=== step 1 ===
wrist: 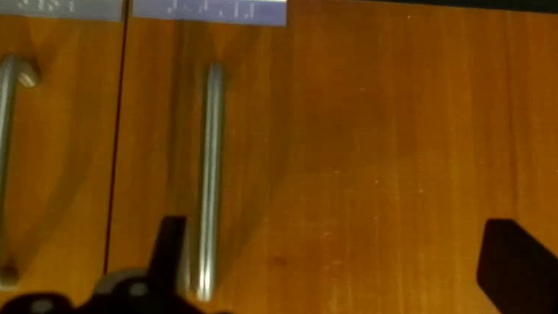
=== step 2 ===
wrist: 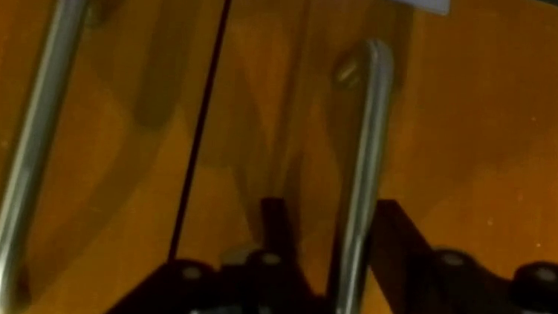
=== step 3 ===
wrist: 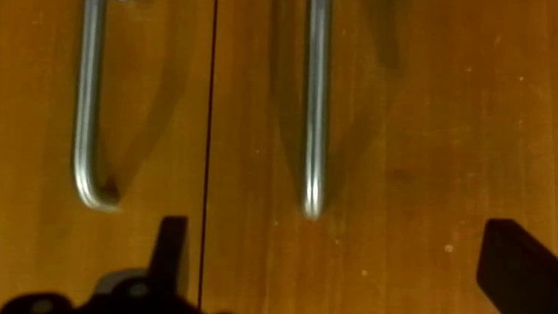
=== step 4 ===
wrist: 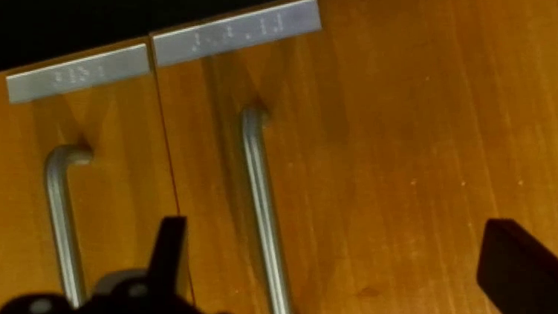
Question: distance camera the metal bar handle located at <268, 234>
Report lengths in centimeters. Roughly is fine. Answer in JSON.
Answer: {"value_cm": 21}

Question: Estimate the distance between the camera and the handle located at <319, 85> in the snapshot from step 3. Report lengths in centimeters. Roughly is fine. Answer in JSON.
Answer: {"value_cm": 19}

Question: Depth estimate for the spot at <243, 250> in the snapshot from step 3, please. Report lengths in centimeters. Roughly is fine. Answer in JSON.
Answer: {"value_cm": 22}

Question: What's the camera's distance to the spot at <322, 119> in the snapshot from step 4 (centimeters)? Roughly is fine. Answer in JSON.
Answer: {"value_cm": 24}

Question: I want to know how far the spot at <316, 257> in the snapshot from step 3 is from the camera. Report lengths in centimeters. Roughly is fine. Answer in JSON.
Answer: {"value_cm": 22}

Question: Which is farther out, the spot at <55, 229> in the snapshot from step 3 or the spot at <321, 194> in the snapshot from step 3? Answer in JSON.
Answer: {"value": "spot at <55, 229> in the snapshot from step 3"}

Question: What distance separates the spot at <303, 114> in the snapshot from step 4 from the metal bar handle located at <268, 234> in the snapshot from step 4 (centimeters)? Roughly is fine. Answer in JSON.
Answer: {"value_cm": 6}

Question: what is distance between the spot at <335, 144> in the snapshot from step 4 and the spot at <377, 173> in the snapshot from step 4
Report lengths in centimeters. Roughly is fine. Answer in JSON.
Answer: {"value_cm": 2}

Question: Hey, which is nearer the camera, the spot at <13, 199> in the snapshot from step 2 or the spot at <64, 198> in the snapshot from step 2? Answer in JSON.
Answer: {"value": "spot at <13, 199> in the snapshot from step 2"}

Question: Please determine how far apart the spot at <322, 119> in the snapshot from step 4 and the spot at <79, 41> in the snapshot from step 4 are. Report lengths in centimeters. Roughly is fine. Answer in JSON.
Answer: {"value_cm": 42}

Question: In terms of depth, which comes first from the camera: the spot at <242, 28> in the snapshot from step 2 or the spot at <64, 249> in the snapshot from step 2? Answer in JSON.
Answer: {"value": "spot at <64, 249> in the snapshot from step 2"}

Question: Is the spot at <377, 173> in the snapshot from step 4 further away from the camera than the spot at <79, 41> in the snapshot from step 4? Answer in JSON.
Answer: {"value": false}

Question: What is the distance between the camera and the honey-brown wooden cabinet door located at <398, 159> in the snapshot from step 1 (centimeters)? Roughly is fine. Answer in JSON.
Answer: {"value_cm": 27}

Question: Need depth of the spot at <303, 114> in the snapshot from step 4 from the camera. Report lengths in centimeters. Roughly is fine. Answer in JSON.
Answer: {"value_cm": 24}

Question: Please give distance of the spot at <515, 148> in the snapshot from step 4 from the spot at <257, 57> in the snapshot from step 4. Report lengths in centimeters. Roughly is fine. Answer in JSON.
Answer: {"value_cm": 11}

